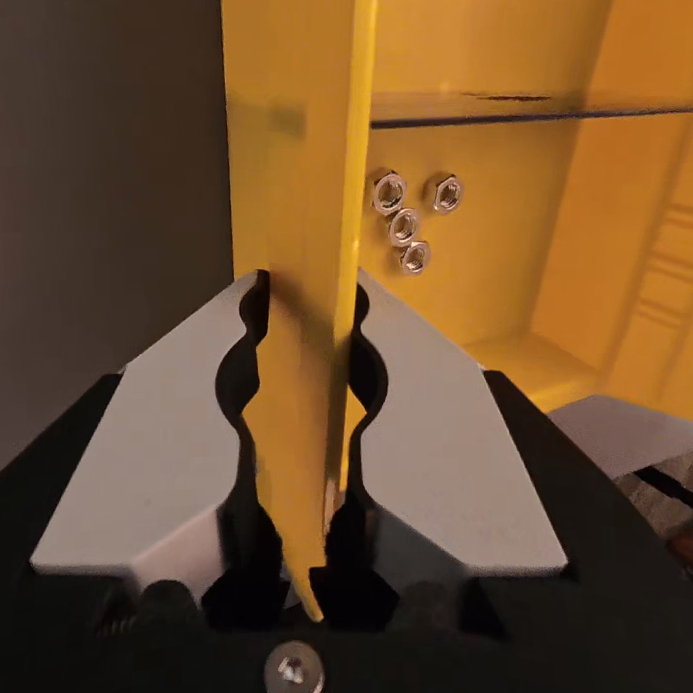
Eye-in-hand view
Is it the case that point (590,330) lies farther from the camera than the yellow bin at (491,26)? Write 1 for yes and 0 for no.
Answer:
1
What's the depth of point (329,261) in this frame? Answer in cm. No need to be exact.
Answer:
Somewhere near 11cm.
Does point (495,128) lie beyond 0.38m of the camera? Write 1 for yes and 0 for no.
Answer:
0
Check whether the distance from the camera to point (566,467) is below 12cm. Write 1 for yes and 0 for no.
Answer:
1
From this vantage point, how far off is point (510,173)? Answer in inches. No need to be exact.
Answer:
Roughly 10in from the viewpoint.
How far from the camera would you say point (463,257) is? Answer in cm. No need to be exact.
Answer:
26cm.
